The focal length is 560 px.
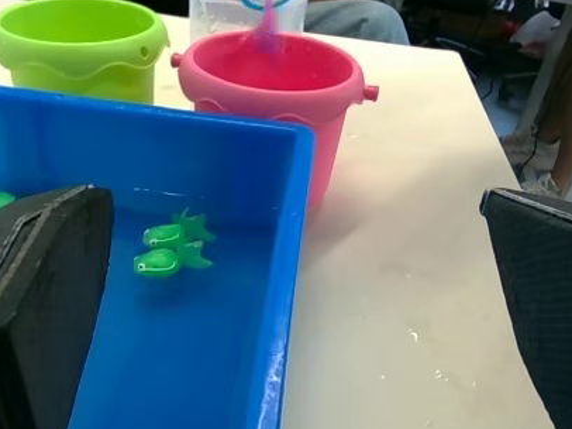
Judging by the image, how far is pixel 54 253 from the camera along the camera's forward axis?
68 mm

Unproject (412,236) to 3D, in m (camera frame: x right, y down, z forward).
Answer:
(0.079, 0.014, 0.353)

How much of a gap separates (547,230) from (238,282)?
208mm

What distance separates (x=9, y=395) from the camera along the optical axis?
5.9 centimetres

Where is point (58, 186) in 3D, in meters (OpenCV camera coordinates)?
(-0.131, -0.016, 0.314)

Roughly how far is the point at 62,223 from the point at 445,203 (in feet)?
1.133

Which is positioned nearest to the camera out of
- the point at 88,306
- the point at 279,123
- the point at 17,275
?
the point at 17,275

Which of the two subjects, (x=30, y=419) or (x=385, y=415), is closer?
(x=30, y=419)

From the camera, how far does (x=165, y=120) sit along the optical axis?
288mm

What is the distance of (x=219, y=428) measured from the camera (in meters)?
0.210

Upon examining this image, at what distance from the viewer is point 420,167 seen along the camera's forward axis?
0.427 m

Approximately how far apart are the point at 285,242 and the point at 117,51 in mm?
189

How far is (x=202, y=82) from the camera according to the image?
307 millimetres

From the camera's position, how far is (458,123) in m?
0.504

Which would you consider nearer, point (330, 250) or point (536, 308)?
point (536, 308)

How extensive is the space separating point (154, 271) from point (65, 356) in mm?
192

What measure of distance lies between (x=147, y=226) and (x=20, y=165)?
0.082 metres

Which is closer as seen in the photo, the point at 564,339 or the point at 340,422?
the point at 564,339

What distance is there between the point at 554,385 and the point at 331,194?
306 millimetres

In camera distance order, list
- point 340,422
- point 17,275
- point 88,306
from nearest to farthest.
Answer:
1. point 17,275
2. point 88,306
3. point 340,422

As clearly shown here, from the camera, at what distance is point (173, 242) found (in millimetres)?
272

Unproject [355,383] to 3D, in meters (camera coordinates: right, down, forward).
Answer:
(0.031, 0.076, 0.249)

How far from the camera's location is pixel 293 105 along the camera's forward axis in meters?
0.297
